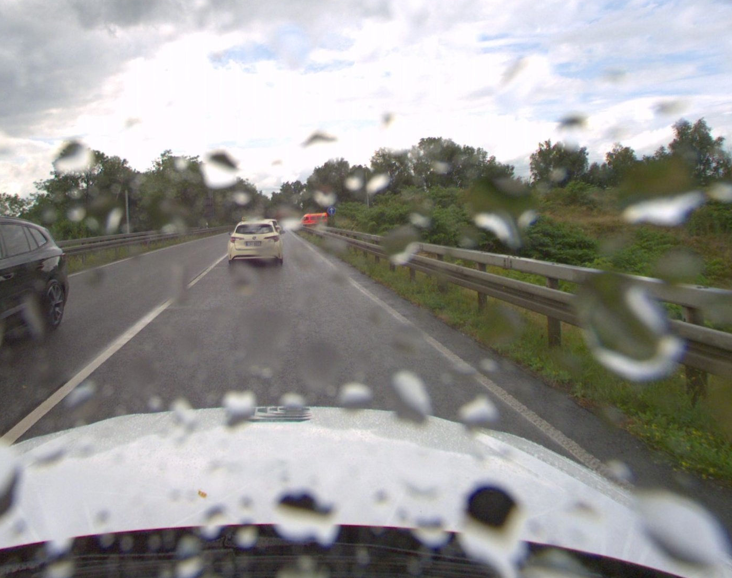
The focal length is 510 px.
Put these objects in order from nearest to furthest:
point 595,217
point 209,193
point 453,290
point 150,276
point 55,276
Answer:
point 55,276
point 453,290
point 150,276
point 595,217
point 209,193

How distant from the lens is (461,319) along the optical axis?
25.1ft

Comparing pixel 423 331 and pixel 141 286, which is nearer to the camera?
pixel 423 331

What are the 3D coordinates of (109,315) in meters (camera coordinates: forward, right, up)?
(7.61, -4.06, -0.46)

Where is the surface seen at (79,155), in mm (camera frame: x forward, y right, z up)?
(57523, -36222, 16206)

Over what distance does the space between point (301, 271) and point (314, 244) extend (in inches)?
534

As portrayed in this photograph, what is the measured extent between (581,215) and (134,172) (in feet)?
186

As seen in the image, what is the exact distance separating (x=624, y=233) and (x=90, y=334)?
54745 millimetres

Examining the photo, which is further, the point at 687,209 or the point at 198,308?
the point at 687,209

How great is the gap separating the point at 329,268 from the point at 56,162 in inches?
2293

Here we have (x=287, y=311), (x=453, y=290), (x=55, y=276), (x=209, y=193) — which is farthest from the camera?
(x=209, y=193)

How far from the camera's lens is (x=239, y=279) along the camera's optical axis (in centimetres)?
1236

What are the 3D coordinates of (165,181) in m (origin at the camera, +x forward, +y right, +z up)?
(44.95, -19.02, 9.79)

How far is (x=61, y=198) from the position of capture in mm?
61689

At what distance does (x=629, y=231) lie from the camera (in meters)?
55.0

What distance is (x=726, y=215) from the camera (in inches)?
2375

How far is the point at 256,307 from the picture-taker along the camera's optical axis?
852cm

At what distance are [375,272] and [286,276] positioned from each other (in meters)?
2.23

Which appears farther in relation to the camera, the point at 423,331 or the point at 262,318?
the point at 262,318

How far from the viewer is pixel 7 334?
531 centimetres

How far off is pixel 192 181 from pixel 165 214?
415 inches

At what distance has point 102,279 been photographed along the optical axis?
12413 millimetres

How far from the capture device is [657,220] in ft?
193
